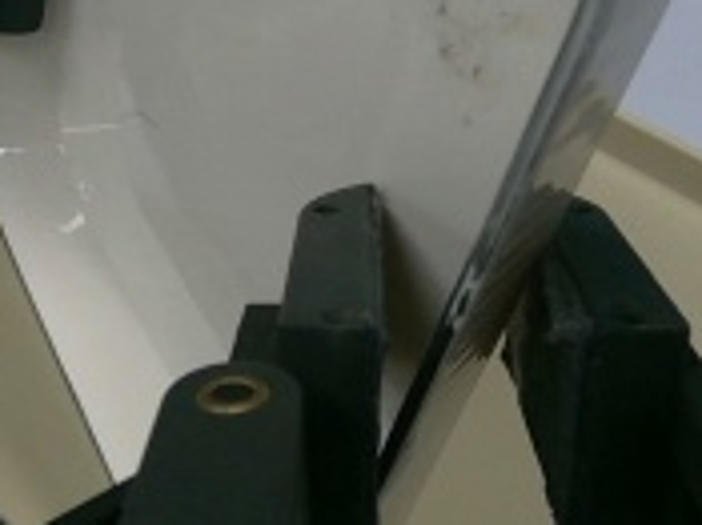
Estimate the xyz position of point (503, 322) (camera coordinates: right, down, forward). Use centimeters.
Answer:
(1.6, 0.6, 9.1)

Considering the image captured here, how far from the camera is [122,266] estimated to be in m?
0.18

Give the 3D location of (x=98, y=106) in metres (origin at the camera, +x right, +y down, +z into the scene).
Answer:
(-0.055, -0.034, 0.188)

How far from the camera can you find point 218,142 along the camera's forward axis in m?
0.16

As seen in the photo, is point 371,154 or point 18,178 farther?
point 18,178

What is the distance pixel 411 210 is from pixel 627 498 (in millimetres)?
39

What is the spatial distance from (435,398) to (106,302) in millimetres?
112

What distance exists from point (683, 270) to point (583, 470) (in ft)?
0.55

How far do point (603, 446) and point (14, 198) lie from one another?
160 mm

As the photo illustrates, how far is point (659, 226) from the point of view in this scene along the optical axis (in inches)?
9.42

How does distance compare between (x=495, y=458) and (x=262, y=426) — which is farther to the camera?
(x=495, y=458)

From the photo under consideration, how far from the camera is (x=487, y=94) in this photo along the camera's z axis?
3.50 inches

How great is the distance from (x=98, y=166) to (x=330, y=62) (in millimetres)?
90

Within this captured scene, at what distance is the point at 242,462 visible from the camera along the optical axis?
6.2 cm

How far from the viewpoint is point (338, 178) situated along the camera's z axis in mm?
117

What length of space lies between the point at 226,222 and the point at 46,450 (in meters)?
0.11

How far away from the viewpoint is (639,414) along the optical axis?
0.07 metres

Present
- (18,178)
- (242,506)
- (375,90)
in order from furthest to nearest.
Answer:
(18,178) > (375,90) > (242,506)

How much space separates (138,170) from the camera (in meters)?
0.18

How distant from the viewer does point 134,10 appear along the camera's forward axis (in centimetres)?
17.3

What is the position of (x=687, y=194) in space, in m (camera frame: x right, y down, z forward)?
(0.094, -0.019, 0.241)

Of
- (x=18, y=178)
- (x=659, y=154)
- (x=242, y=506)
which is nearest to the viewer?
(x=242, y=506)

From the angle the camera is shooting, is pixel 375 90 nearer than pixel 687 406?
No
